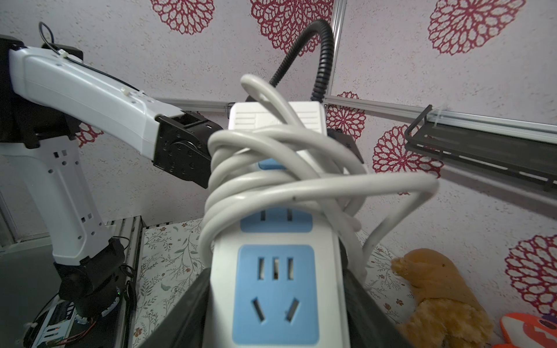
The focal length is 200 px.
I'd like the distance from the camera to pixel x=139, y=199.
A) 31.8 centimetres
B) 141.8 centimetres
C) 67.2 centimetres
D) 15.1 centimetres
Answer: C
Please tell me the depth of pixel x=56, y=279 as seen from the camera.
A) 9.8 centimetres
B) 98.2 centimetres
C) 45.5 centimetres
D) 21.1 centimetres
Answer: C
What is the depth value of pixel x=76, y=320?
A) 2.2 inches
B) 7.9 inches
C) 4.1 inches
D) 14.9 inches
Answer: D
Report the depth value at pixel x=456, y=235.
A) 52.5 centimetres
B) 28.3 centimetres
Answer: A
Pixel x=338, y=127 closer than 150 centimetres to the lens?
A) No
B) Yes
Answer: B
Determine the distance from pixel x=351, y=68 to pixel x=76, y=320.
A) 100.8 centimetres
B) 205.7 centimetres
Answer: A
